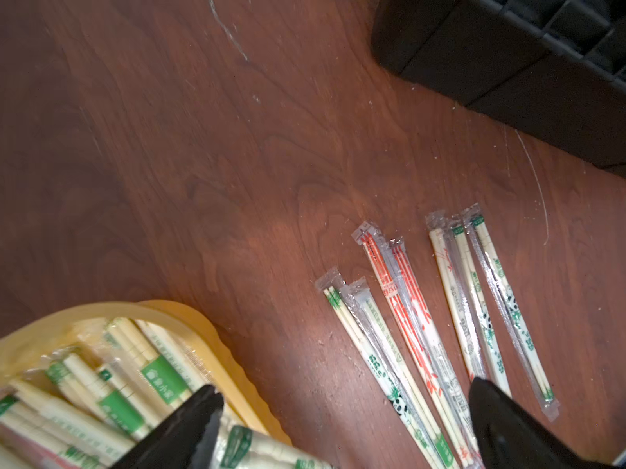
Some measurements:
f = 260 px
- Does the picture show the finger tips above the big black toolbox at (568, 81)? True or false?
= False
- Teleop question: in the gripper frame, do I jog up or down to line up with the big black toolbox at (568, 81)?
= Up
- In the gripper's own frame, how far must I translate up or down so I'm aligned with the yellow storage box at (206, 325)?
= Down 4.2 cm
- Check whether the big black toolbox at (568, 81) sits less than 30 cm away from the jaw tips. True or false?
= True
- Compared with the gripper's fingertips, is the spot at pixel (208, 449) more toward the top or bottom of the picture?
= Bottom
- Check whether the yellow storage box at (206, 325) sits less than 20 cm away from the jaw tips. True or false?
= True
